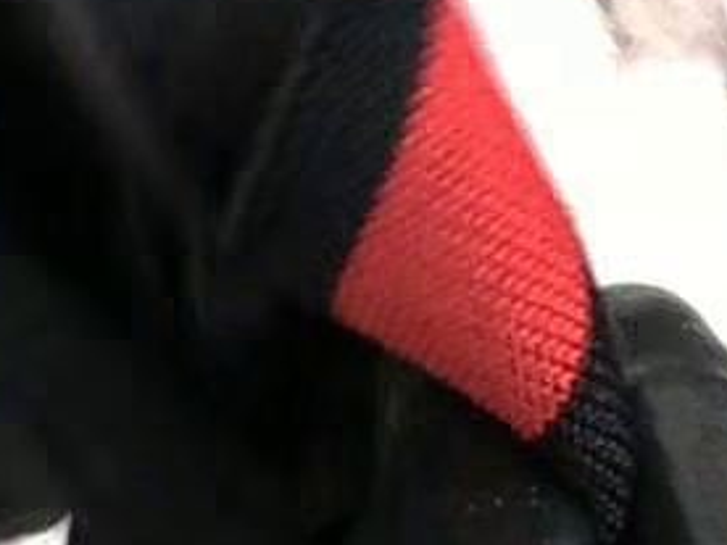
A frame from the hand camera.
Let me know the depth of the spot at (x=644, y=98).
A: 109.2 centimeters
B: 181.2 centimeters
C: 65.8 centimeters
A: 109.2 centimeters
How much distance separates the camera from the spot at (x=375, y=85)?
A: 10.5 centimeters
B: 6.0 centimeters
B: 6.0 centimeters
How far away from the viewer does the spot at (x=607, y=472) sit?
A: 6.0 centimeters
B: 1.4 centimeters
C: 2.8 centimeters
A: 6.0 centimeters
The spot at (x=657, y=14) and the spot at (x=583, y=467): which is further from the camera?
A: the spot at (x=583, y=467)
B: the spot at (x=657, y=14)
B: the spot at (x=657, y=14)
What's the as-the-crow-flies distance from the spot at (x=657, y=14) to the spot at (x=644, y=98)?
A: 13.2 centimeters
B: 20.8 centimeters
A: 13.2 centimeters
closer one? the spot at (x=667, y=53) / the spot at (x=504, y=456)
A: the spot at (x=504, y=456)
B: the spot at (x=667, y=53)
A: the spot at (x=504, y=456)
